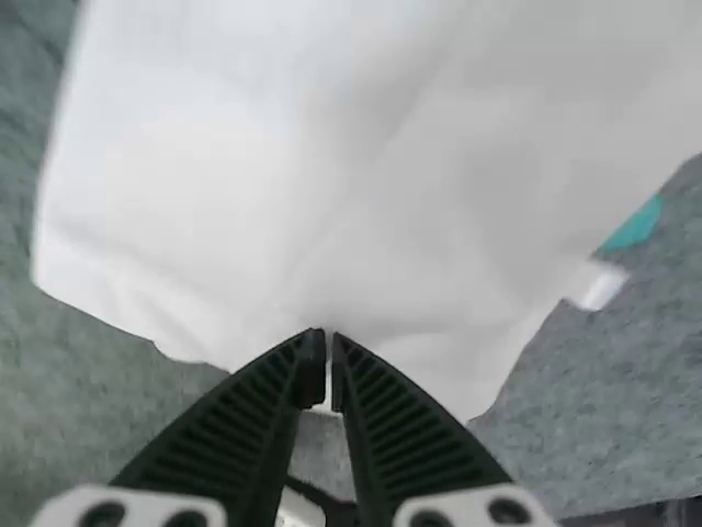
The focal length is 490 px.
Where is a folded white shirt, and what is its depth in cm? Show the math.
Pixel: (328, 166)
Edge pixels: (35, 210), (632, 210)
Span in the image = 632 - 35 = 597 px
Physical span ≈ 25.0 cm
Depth = focal length · physical span / span in the image = 490 · 25.0 / 597 = 20.5 cm
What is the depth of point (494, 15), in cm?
18.0
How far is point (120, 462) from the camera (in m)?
0.270
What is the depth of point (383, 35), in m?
0.183
